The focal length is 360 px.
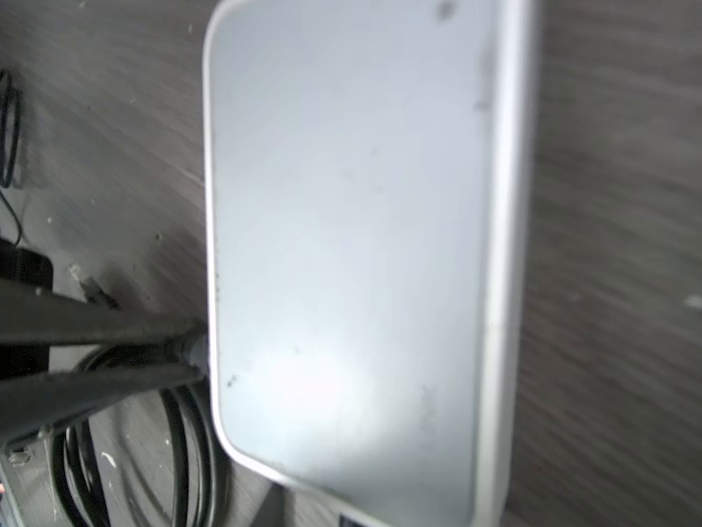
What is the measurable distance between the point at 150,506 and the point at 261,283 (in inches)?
5.95

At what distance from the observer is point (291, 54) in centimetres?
7.7

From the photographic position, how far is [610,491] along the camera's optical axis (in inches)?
2.74

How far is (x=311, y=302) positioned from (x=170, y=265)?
93mm

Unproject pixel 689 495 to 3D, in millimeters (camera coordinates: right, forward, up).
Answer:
(59, 64, -38)

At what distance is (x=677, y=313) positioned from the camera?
65mm

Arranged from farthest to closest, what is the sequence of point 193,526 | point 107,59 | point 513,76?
point 107,59
point 193,526
point 513,76

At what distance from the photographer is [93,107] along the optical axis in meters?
0.17

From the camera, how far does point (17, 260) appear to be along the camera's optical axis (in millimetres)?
141

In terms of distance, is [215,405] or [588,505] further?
[215,405]

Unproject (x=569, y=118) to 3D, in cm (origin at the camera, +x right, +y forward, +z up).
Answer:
(4.1, 7.2, 2.5)

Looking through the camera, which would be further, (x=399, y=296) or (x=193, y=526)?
(x=193, y=526)

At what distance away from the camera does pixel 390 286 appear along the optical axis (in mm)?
66

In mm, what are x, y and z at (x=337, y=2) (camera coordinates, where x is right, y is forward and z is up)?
(-3, 70, 45)

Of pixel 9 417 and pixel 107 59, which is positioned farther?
pixel 107 59

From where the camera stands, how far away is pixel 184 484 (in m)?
0.13

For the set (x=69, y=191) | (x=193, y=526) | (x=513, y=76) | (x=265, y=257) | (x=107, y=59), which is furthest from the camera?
(x=69, y=191)

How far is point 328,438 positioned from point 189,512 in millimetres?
109

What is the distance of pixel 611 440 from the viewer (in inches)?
2.74

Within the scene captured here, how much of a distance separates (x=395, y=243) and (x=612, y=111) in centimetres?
4.4

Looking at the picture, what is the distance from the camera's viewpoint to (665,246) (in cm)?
6.5
